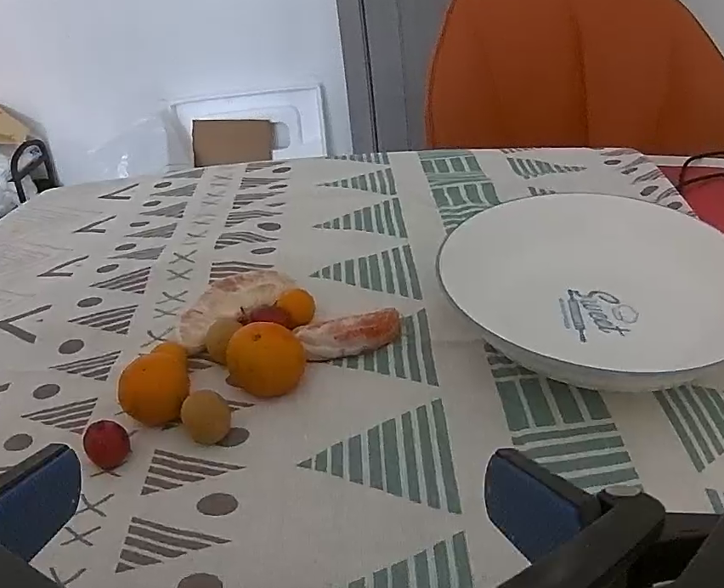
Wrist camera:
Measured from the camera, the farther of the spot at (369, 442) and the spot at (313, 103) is the spot at (313, 103).
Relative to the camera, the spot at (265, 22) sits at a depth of 1695 millimetres.
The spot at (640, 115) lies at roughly 833 millimetres from the camera.
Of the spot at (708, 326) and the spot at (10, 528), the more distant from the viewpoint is the spot at (708, 326).
